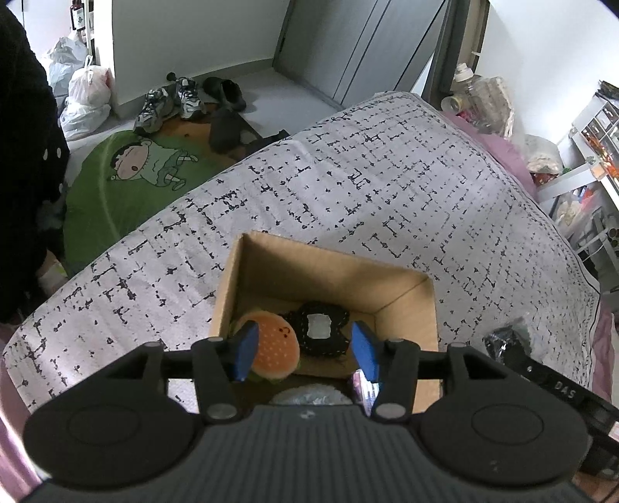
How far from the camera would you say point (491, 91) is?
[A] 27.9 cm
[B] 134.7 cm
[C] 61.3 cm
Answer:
C
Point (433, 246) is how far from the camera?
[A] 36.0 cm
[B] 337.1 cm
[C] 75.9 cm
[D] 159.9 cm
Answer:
A
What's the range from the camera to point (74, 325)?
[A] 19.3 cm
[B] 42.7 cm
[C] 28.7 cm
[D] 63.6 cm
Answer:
A
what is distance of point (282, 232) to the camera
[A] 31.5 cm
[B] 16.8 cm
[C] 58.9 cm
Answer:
A
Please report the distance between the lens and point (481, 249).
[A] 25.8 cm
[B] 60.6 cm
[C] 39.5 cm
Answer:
C
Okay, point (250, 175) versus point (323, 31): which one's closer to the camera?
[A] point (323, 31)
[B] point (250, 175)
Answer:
B
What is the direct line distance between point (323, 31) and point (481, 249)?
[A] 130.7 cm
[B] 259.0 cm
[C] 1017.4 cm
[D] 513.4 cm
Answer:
A
